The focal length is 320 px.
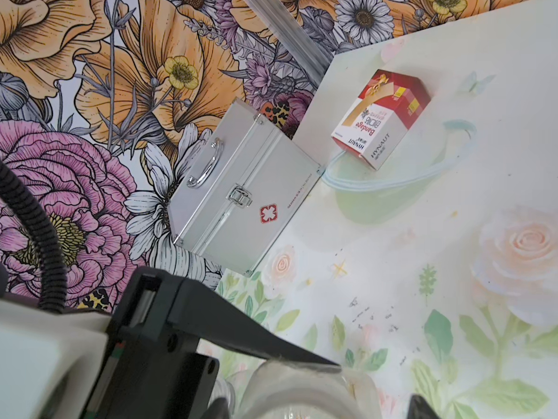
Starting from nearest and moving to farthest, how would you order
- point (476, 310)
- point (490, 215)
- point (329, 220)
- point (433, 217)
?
point (476, 310)
point (490, 215)
point (433, 217)
point (329, 220)

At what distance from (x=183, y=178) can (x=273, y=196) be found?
0.19m

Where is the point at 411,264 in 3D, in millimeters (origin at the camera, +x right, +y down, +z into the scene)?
(169, 66, 379)

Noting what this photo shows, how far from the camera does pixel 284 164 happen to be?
564mm

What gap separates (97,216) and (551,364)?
0.71 meters

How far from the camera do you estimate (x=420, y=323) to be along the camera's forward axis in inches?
13.36

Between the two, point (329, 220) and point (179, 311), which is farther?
point (329, 220)

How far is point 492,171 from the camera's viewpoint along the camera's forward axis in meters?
0.35

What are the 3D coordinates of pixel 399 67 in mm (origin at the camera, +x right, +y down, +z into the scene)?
(223, -239, 565)

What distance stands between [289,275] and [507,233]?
33.8 cm

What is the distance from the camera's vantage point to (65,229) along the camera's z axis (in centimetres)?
62.2

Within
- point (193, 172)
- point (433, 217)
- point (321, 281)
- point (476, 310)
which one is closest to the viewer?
point (476, 310)

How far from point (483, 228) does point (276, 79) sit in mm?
584

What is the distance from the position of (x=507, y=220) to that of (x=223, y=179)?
40.9cm

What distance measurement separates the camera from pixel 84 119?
0.61 metres

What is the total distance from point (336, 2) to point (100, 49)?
1.427 ft

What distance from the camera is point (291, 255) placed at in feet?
1.86

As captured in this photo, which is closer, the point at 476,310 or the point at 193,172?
the point at 476,310

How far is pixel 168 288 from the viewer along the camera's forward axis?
15.1cm

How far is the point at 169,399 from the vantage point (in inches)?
5.80

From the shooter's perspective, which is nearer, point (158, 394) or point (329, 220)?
point (158, 394)

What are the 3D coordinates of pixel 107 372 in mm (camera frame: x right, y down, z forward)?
(-70, 64, 138)

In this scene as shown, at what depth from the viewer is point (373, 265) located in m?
0.42
